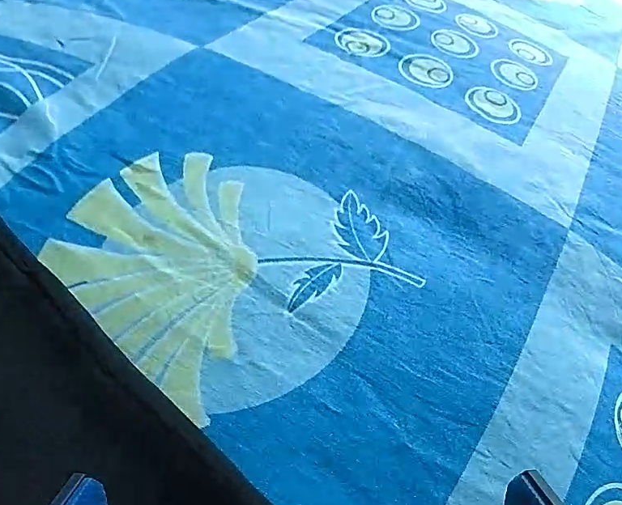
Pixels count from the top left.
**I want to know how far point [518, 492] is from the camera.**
Roughly 0.097 m from the viewpoint.

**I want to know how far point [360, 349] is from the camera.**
Roughly 0.173 m from the viewpoint.

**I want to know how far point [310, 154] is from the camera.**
Roughly 0.229 m from the viewpoint.

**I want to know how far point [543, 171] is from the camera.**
Roughly 0.244 m from the viewpoint.

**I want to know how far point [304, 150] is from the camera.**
Roughly 0.230 m from the viewpoint.

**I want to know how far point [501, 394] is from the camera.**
Roughly 0.167 m from the viewpoint.

